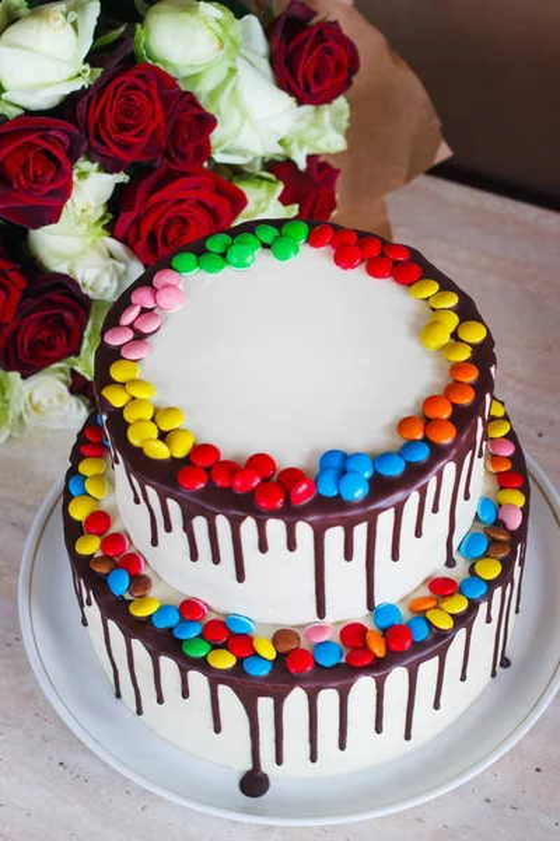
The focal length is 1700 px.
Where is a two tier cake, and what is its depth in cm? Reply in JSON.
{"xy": [296, 502], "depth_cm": 71.3}
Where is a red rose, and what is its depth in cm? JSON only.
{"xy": [175, 210], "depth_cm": 88.4}
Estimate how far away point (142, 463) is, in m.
0.735
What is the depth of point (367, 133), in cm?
103.0
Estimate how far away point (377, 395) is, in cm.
74.8
